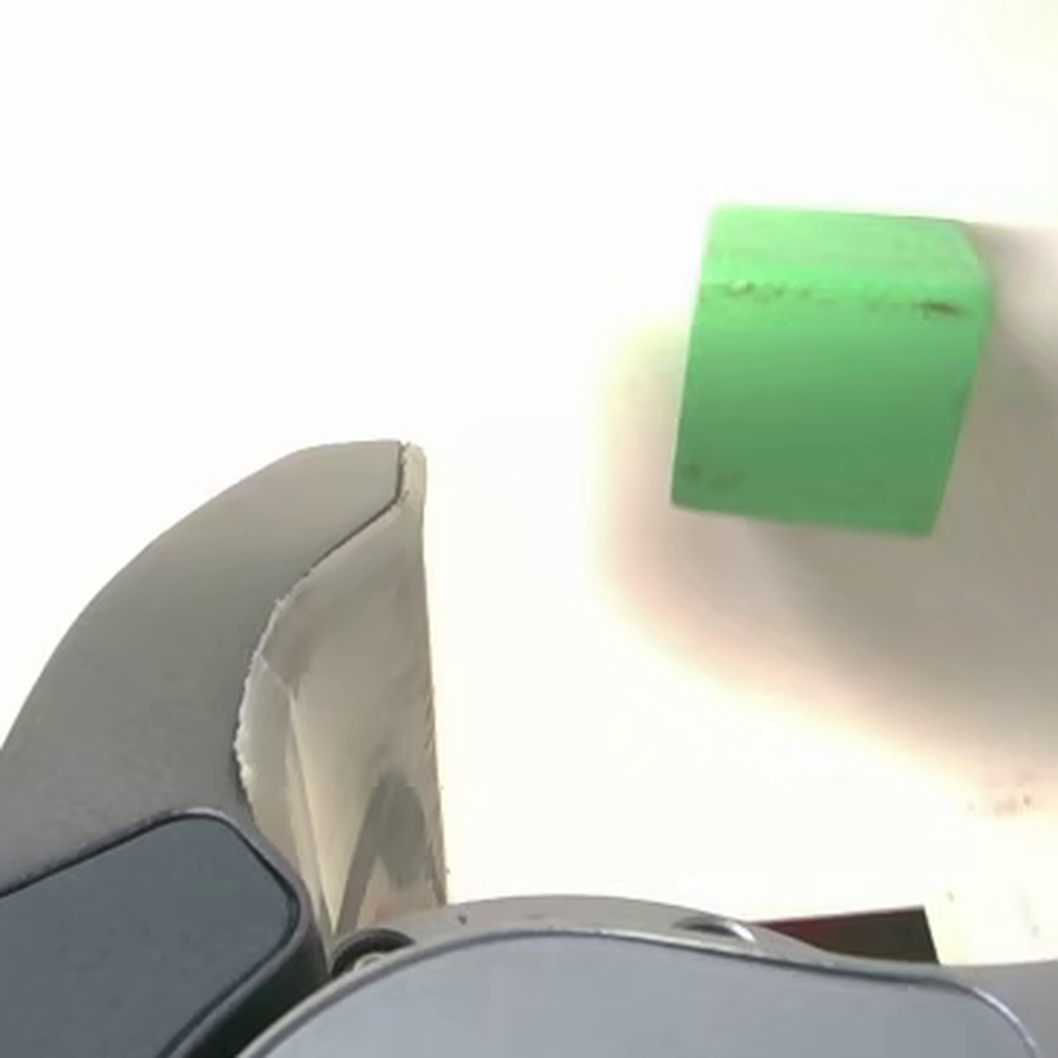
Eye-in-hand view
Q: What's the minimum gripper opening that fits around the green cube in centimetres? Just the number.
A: 3.9
